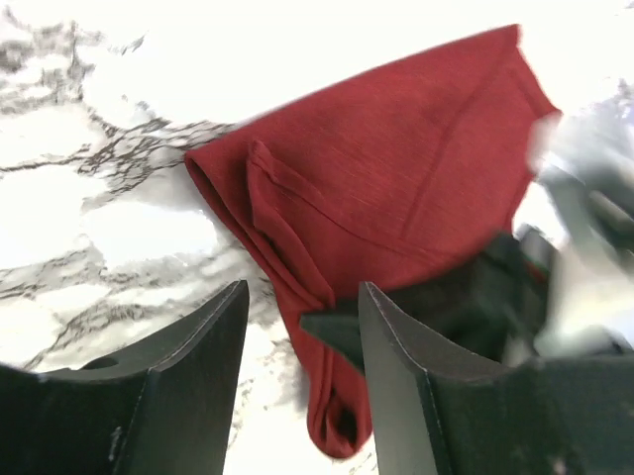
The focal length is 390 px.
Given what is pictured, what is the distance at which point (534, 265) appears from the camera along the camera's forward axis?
15.7 centimetres

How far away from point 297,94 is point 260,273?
97 mm

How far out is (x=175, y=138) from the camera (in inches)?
6.52

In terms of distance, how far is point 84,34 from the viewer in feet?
0.446

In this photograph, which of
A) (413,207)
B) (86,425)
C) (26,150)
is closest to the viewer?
(86,425)

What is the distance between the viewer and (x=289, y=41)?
184 millimetres

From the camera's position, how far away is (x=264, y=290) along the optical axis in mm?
220

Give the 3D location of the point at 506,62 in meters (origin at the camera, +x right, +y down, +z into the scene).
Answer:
(0.142, -0.136, 0.292)

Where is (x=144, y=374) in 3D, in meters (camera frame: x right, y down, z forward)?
(-0.030, 0.022, 0.065)

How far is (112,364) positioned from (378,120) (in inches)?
7.90

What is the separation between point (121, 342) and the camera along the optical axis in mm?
178

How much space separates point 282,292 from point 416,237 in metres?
0.118

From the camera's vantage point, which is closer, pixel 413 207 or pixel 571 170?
pixel 571 170

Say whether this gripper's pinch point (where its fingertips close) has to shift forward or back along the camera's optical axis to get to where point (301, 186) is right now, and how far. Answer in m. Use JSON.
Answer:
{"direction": "forward", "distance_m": 0.061}

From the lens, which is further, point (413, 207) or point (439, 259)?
point (439, 259)

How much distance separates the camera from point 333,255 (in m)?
0.240

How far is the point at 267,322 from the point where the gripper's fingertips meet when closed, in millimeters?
89

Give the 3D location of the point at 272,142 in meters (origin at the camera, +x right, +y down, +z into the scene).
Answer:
(-0.023, -0.050, 0.193)

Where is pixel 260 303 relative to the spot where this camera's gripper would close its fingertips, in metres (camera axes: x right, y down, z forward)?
(-0.028, 0.016, 0.072)

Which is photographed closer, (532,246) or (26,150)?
(26,150)

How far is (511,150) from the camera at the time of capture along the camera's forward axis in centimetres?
33.3

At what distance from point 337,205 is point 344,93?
63 mm

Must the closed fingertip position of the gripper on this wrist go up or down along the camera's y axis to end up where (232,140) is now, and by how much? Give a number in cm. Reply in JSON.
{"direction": "up", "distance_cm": 6.6}

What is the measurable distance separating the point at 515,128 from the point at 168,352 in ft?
1.104

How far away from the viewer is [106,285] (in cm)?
16.6

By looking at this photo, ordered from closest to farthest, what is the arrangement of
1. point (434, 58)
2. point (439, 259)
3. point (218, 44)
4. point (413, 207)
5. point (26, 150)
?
point (26, 150), point (218, 44), point (434, 58), point (413, 207), point (439, 259)
